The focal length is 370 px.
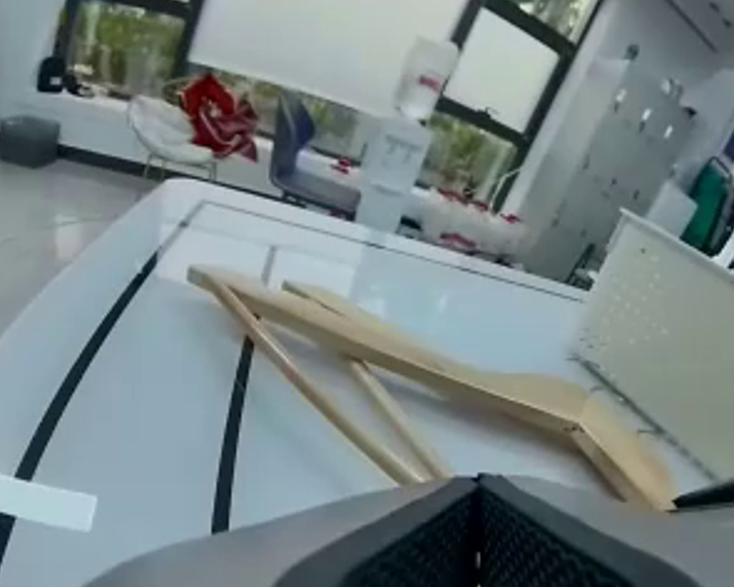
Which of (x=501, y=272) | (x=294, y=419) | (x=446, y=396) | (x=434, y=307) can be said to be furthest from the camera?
(x=501, y=272)

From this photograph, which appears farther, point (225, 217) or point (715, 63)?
point (715, 63)

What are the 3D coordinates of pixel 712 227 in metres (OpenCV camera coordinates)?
(3.137, -0.632, 2.483)

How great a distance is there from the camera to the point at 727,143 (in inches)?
97.88

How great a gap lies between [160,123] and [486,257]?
208.4 cm

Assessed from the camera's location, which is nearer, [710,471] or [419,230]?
[710,471]

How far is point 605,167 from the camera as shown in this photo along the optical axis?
85.98 inches

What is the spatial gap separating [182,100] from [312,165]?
76.8 centimetres

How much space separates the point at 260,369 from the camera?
0.678 feet

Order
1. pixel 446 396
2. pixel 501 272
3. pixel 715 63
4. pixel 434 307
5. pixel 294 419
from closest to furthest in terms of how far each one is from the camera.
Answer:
pixel 294 419, pixel 446 396, pixel 434 307, pixel 501 272, pixel 715 63

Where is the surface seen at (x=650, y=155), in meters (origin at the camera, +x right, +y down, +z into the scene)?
(2.030, -1.056, 2.140)

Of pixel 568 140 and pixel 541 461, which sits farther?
pixel 568 140

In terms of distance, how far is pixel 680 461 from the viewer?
0.21m

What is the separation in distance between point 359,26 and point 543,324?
106.50 inches

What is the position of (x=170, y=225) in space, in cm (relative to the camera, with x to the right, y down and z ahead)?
(-16.2, -5.4, 30.8)

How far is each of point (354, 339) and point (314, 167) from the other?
205.3cm

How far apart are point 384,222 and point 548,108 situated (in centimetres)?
170.8

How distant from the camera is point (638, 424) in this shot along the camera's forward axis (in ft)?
0.80

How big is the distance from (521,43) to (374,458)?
3180 mm

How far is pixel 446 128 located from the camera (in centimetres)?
274.3

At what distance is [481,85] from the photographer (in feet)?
8.39

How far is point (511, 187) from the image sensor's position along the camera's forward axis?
291.2 cm

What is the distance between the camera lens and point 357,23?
229.4 cm
